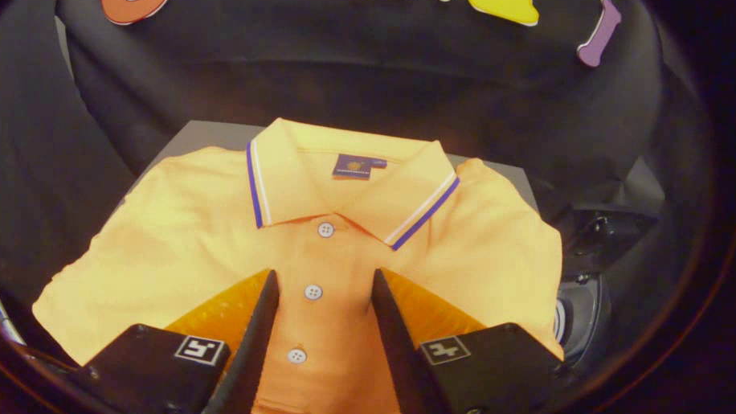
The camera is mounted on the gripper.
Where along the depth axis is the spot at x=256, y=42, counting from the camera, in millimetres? 368
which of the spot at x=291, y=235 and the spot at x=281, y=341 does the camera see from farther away spot at x=291, y=235
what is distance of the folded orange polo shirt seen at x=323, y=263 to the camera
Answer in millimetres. 135
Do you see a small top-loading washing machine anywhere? no
